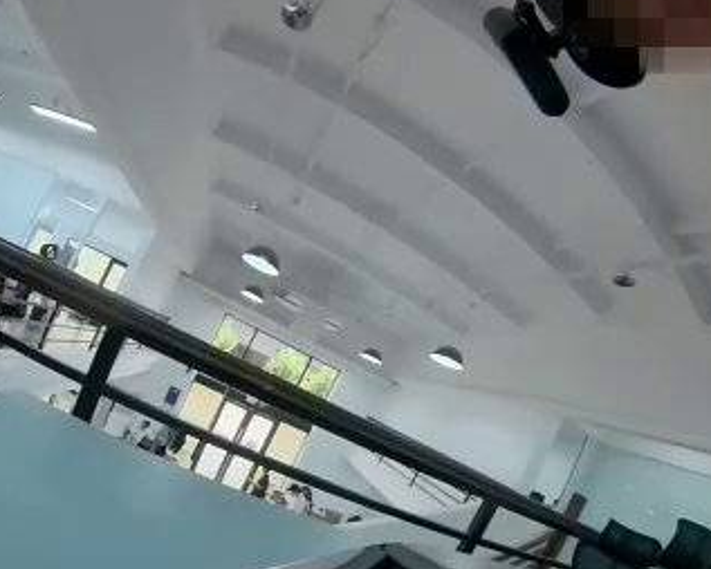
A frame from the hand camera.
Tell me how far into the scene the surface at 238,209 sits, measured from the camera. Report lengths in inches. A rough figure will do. Roughly 220 in.
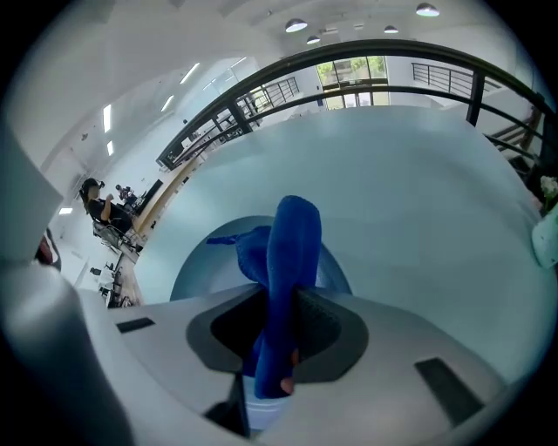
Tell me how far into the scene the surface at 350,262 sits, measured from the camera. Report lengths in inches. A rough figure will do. Roughly 5 in.
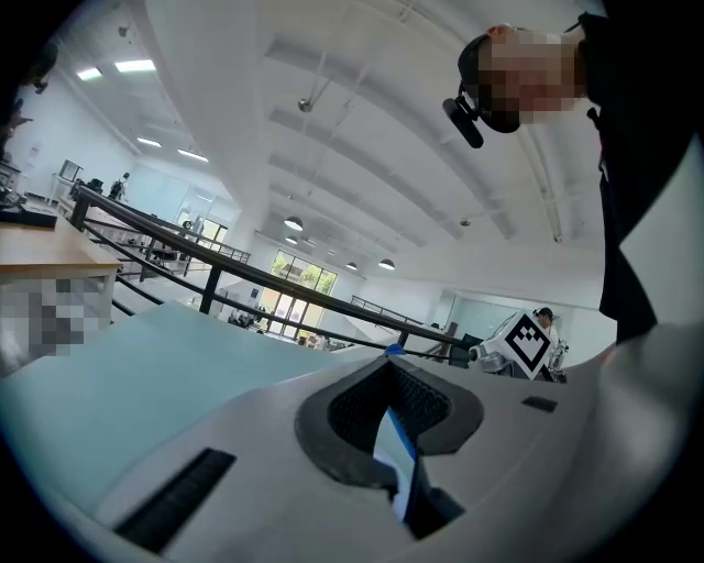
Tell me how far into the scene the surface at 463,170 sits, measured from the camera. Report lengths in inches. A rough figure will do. Roughly 86 in.
